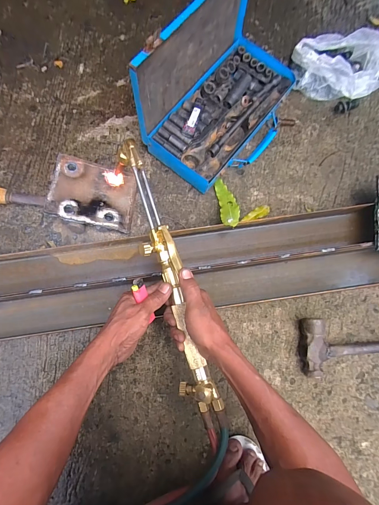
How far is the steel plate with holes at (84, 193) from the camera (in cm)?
52.0
